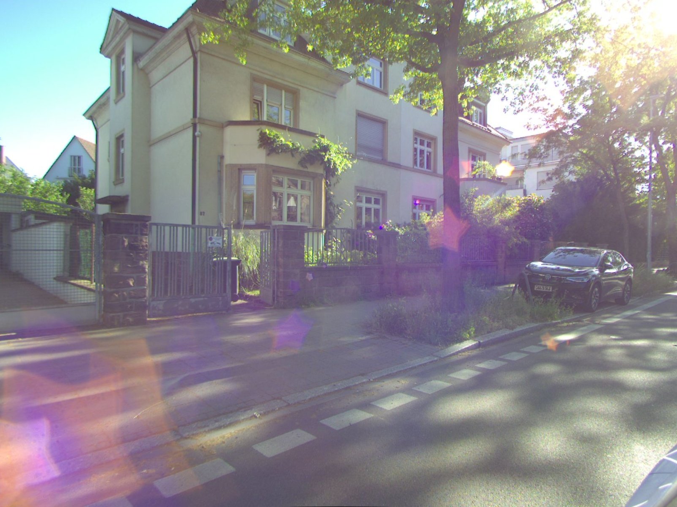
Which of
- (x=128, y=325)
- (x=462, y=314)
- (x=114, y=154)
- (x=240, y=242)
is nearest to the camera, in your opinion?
(x=128, y=325)

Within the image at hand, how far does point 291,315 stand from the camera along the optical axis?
26.7ft

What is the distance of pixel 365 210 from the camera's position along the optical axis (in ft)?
69.4

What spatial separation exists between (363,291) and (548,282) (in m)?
4.78

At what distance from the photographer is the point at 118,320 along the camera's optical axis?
694 cm

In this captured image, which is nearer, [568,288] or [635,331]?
[635,331]

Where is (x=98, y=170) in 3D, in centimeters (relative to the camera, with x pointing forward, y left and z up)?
(2189, 1253, 417)

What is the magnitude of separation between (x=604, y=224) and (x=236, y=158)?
2390 centimetres

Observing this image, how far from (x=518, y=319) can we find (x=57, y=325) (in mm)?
8054

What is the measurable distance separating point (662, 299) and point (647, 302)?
1.11 metres

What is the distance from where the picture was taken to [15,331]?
634cm

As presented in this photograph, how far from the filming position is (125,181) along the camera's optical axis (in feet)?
53.3

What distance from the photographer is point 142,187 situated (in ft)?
52.6

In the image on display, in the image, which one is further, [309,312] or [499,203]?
[499,203]

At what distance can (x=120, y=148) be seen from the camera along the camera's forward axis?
56.7 feet

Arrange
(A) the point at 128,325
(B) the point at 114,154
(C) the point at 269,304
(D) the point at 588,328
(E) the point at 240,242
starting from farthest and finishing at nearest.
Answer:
(B) the point at 114,154
(E) the point at 240,242
(C) the point at 269,304
(D) the point at 588,328
(A) the point at 128,325

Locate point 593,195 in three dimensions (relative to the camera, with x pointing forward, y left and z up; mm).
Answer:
(27174, -16552, 3600)

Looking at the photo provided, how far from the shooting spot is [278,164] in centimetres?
1361

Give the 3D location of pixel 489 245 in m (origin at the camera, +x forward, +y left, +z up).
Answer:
(16.02, -5.77, 0.28)

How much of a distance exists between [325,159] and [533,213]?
15.9 m

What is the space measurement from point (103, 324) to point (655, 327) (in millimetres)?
10336

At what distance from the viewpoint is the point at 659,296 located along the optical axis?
46.3 ft

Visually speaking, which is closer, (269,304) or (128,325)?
(128,325)
